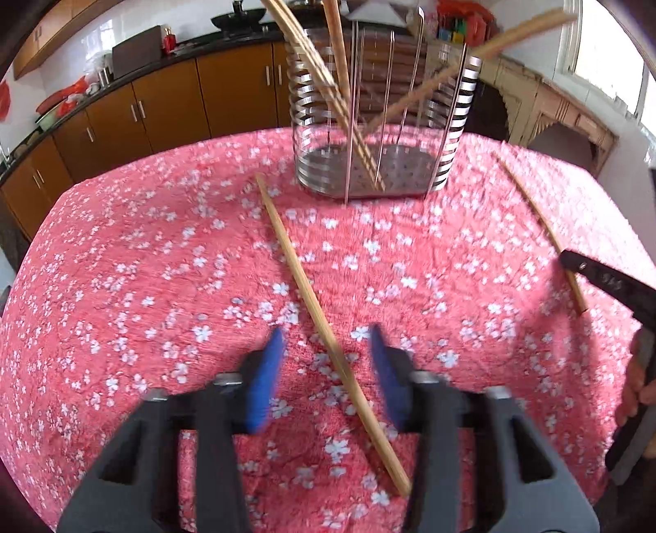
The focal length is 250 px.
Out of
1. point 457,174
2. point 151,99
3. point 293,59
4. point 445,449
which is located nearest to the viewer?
point 445,449

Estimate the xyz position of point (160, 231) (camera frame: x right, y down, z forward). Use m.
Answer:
(-0.141, -0.030, 0.180)

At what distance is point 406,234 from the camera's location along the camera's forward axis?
0.181 meters

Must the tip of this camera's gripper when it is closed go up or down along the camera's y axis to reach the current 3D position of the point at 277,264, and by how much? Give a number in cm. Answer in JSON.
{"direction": "up", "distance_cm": 3.6}

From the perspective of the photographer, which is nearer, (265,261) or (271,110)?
(265,261)

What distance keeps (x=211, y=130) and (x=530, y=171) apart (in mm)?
1379

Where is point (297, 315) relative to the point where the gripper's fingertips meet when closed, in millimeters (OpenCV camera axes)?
(-17, -7, 10)

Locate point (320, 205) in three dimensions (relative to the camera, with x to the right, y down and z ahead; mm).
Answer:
(-5, -49, 198)

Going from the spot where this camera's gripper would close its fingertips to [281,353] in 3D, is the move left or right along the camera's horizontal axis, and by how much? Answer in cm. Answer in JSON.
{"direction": "left", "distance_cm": 2.0}

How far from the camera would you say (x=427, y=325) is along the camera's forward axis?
137 millimetres

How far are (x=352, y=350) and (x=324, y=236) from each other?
0.083 meters

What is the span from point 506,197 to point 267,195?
9.87 inches

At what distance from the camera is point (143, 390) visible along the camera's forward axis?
0.345ft

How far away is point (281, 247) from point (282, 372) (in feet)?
0.276

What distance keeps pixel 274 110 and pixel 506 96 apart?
1.063 meters

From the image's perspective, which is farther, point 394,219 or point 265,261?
point 394,219

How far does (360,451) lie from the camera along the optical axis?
9.6 cm

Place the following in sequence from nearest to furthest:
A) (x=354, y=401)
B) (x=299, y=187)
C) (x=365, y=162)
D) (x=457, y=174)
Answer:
(x=354, y=401) < (x=365, y=162) < (x=299, y=187) < (x=457, y=174)

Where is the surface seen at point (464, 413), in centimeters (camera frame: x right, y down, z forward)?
(4.3, 4.6, 6.1)

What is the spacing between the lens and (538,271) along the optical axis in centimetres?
16.2

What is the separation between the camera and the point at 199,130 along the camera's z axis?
1086 millimetres

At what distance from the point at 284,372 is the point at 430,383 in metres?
0.076

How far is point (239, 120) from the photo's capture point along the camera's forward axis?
3.634 feet

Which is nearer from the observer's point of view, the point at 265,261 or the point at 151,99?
the point at 265,261

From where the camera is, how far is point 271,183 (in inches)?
8.45

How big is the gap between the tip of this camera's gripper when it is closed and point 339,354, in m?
0.014

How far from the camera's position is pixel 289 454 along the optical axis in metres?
0.095
